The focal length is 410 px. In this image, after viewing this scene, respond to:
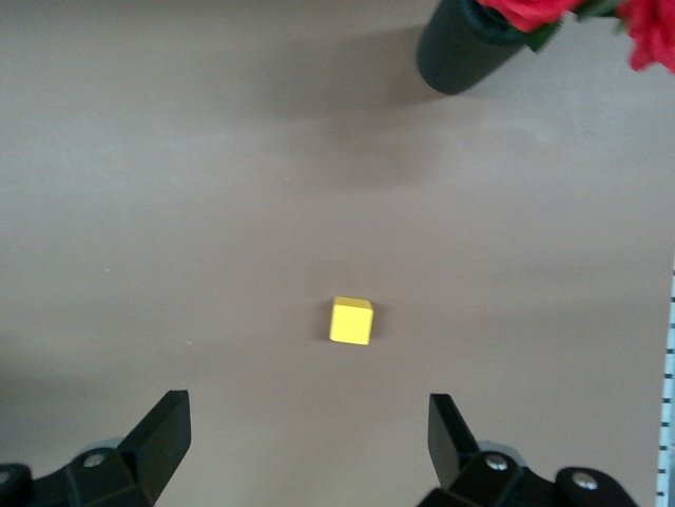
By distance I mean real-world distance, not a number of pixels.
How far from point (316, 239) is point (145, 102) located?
0.951ft

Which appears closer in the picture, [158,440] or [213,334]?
[158,440]

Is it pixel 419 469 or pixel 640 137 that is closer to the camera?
pixel 640 137

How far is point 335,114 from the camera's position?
54.1 centimetres

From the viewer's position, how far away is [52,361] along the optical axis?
23.18 inches

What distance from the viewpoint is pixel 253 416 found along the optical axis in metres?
0.60

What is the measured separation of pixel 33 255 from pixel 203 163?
27.4cm

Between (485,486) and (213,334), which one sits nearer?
(485,486)

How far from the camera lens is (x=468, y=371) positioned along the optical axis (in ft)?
1.96

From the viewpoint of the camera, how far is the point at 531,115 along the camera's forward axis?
545 millimetres

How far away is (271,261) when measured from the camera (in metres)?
0.57

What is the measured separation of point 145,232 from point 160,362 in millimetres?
190

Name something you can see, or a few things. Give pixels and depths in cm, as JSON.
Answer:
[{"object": "black vase", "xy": [464, 48], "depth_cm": 39.0}, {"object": "yellow block", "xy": [350, 320], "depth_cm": 53.6}]

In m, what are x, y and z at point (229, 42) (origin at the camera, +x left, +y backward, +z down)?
(0.144, -0.526, -0.275)

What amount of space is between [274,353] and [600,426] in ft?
1.66

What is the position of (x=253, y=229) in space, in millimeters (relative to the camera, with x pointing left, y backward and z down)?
(119, -563, -35)

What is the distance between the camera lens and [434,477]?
0.62 metres

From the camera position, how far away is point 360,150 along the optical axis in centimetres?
54.9
